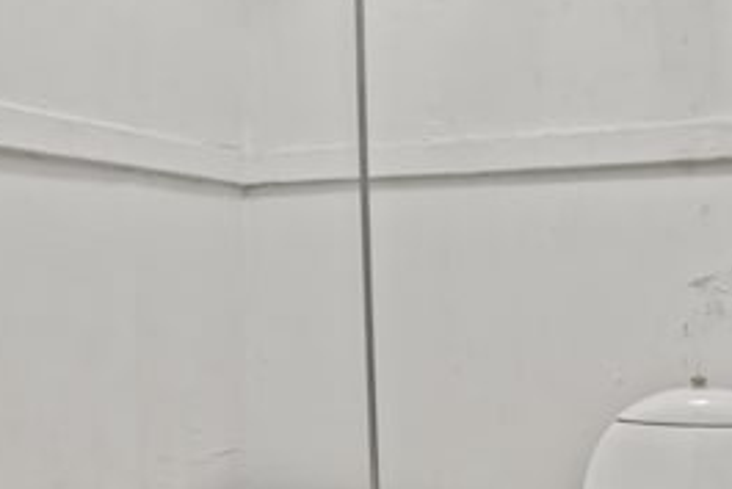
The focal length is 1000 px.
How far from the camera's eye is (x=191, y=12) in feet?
6.40

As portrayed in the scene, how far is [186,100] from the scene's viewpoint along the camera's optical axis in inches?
76.0

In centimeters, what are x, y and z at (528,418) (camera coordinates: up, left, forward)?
(-31, -29, 177)

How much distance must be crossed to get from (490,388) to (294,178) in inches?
22.7

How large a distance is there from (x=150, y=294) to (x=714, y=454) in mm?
993

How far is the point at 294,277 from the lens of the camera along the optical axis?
201 centimetres

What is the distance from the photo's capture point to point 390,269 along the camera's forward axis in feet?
6.26

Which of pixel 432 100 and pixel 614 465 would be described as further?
pixel 432 100

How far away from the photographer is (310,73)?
6.65ft

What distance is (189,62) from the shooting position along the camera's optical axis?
1940mm

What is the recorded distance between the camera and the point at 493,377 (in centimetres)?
181

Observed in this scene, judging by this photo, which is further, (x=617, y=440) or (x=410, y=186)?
(x=410, y=186)

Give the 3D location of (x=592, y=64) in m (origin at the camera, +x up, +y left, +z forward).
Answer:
(0.31, -0.40, 1.76)

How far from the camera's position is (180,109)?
192 cm

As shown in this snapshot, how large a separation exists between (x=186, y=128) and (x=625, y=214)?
833mm

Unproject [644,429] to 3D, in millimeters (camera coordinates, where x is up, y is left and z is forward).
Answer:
(-293, -441, 1564)

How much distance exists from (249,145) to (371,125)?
0.28 m

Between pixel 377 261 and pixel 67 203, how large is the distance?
588 millimetres

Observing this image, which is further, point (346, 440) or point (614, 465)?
point (346, 440)

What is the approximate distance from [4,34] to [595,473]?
1.15 m

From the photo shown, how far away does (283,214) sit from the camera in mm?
2030
